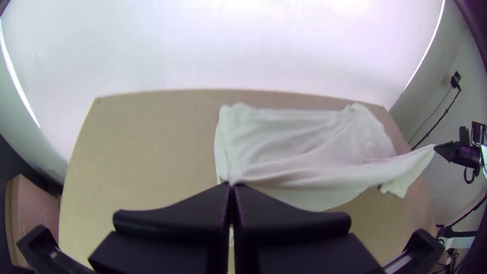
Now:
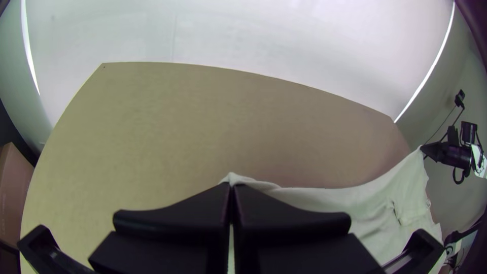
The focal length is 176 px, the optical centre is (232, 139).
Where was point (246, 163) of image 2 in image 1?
hidden
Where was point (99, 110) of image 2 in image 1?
[106, 153]
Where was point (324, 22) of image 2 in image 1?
[310, 27]
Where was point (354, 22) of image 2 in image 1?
[342, 22]
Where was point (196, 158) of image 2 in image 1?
[198, 190]
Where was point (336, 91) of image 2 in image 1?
[327, 91]
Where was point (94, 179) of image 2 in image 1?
hidden
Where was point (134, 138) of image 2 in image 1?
[143, 178]
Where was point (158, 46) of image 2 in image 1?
[147, 75]
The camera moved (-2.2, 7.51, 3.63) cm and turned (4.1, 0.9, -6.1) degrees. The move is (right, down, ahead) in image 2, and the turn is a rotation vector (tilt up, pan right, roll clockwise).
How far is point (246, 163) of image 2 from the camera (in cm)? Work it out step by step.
Same point in image 1: hidden, so can't triangulate
Depth by eye: about 26.0 cm
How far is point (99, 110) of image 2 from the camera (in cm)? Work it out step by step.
Same point in image 1: (106, 153)
Lens distortion: too large to triangulate
Depth by eye: about 25.4 cm
